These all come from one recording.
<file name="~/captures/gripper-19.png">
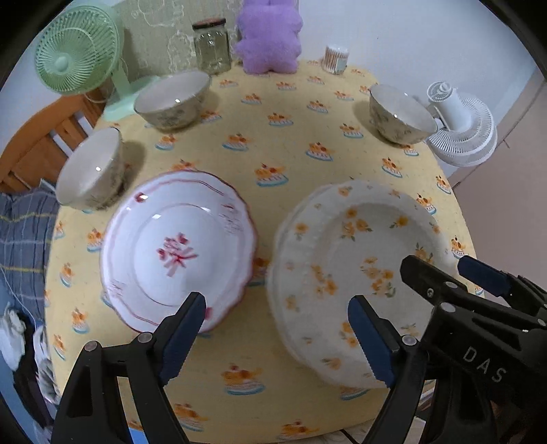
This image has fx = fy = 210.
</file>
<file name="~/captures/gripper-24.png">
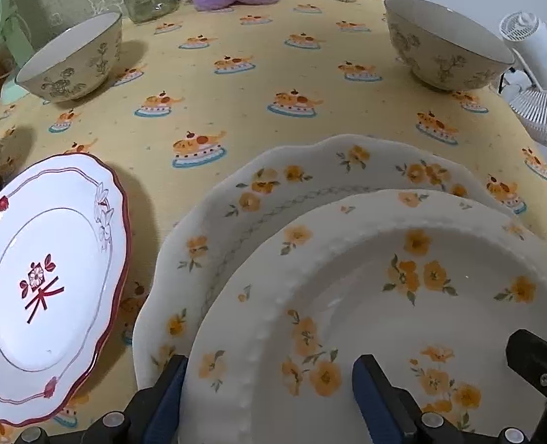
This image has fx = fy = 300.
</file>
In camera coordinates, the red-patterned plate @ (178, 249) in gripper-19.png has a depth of 8.3 in.
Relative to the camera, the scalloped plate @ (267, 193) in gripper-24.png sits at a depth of 6.0 in.
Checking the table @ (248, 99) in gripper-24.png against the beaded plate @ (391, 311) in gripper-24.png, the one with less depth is the beaded plate.
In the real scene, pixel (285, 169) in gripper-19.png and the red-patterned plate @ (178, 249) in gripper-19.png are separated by 6.3 in, point to point.
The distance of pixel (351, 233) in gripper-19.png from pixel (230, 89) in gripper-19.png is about 13.7 in.
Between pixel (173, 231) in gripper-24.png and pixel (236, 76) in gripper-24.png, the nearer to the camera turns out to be pixel (173, 231) in gripper-24.png.
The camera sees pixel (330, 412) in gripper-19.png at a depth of 6.3 in.
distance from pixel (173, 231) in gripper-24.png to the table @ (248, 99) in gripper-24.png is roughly 5.7 in
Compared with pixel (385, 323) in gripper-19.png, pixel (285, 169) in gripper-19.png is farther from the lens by 6.9 in.
